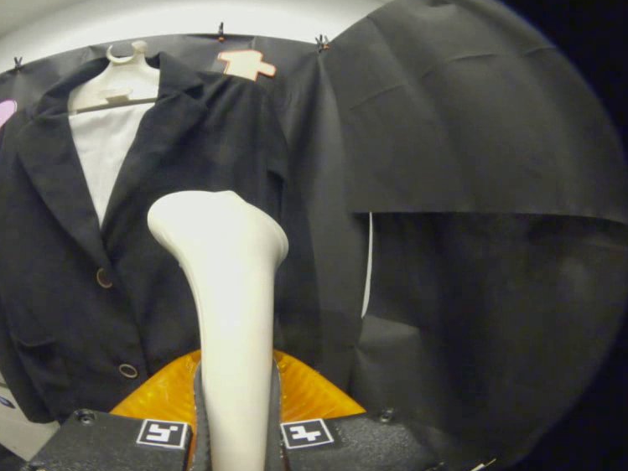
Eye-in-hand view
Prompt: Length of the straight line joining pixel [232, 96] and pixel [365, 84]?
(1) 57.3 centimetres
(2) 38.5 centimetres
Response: 1

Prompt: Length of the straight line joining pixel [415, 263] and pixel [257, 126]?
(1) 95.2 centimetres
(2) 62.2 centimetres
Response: 2

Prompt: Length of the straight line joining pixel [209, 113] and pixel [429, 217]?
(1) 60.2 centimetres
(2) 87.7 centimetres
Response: 1

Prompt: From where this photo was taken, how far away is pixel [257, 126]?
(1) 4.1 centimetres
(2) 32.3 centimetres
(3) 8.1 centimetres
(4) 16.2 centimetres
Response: 2

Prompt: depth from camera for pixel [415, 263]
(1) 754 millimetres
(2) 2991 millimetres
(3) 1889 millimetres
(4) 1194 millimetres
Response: 1

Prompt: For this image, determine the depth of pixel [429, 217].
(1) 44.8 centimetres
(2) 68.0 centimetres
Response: 2

